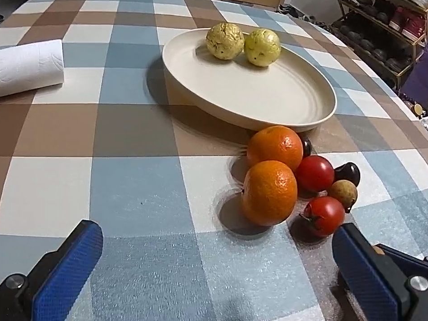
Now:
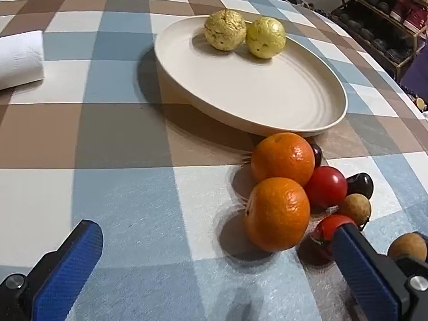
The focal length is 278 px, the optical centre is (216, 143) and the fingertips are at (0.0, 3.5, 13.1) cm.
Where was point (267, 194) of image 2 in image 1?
[258, 172]
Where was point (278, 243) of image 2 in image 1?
[270, 216]
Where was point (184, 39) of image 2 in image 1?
[188, 50]
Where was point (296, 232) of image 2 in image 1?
[285, 205]
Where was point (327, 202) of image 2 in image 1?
[316, 186]
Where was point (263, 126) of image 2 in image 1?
[259, 121]
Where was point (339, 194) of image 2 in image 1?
[327, 180]
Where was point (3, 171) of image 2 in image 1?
[27, 158]
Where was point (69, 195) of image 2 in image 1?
[88, 179]
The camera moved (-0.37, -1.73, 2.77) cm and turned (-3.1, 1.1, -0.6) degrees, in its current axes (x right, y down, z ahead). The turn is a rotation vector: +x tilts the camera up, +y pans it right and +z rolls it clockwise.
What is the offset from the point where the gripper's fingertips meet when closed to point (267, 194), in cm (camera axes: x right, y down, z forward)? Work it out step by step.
Match in image 1: (258, 172)
Lens distortion: small
Without the rotation = (258, 172) rotated by (3.1, -1.1, 0.6) degrees = (252, 157)
Disparity in y = 157 - 194 = -37 px
Pixels from centre = 157 - 143 = 14 px
Depth = (focal length × move down - pixels from centre × move ahead) / disparity = (278 × (-1.73) - 14 × 2.77) / (-37) = (-480.94 - 38.78) / (-37) = -519.72 / (-37) = 14.0 cm
Right of the camera = (x - centre x) × depth / focal length = (267 - 216) × 14.0 / 278 = 2.6 cm
Down from the camera = (y - centre y) × depth / focal length = (194 - 143) × 14.0 / 278 = 2.6 cm
Offset = (right, down, depth) - fingertips = (2.6, 2.6, 14.0) - (0.0, 3.5, 13.1) = (2.6, -0.9, 0.9) cm
Would closing now pinch that exact spot? maybe
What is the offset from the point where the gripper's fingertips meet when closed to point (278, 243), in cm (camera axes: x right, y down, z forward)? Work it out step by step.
Match in image 1: (270, 216)
Lens distortion: too large to triangulate
Estimated depth ≈ 13.4 cm
Right of the camera ≈ 3.2 cm
Down from the camera ≈ 5.2 cm
Offset = (right, down, depth) - fingertips = (3.2, 5.2, 13.4) - (0.0, 3.5, 13.1) = (3.2, 1.7, 0.3) cm
Would closing now pinch that exact spot? maybe
